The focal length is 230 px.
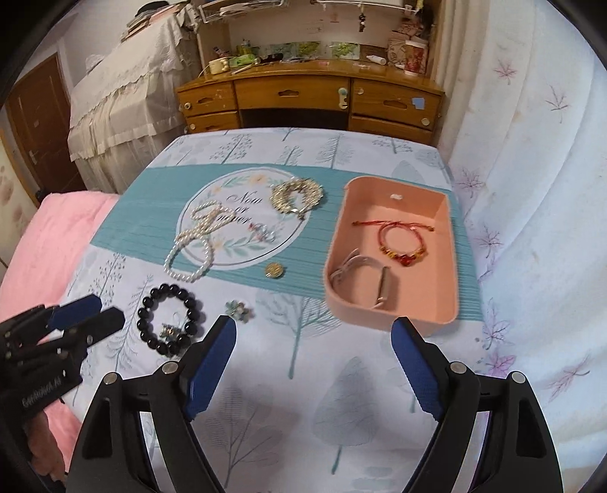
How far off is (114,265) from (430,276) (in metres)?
0.460

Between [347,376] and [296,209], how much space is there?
0.720 ft

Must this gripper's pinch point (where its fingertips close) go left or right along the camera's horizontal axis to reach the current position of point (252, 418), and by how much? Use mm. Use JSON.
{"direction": "left", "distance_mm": 58}

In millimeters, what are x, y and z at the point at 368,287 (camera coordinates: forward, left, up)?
(245, -59, -28)

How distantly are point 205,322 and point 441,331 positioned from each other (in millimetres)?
255

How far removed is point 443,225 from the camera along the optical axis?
0.835 ft

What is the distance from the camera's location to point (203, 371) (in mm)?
71

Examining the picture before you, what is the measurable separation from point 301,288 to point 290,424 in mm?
141

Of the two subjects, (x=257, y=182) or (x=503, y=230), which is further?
(x=503, y=230)

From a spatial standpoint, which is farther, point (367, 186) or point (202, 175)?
point (202, 175)

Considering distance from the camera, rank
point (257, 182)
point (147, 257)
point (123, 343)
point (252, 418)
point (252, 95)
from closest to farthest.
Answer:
point (252, 418) < point (123, 343) < point (147, 257) < point (257, 182) < point (252, 95)

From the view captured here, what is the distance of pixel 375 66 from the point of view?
771 millimetres

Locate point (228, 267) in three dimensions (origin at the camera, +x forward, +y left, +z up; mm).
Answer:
(266, 101, -8)

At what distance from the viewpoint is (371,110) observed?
74.2 centimetres

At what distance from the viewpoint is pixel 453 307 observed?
0.608ft

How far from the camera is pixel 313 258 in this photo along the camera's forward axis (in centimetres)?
27.0

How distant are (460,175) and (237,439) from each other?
76.4 cm

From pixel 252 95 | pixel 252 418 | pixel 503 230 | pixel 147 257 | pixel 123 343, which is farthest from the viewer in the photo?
pixel 252 95

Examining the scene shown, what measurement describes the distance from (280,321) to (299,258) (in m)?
0.078

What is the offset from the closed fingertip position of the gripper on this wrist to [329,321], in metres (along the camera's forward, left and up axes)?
(0.098, -0.015, -0.024)

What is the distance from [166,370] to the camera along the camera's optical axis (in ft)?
0.215

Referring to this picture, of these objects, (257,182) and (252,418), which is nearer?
(252,418)

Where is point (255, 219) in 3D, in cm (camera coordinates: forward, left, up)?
(30.8, 8.0, 5.8)

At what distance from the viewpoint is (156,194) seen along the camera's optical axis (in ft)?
1.188

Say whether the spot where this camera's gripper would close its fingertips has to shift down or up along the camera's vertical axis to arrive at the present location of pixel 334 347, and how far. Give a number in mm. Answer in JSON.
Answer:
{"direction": "down", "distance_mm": 46}

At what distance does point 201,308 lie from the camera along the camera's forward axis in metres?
0.236

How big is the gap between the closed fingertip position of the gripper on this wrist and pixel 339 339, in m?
0.099
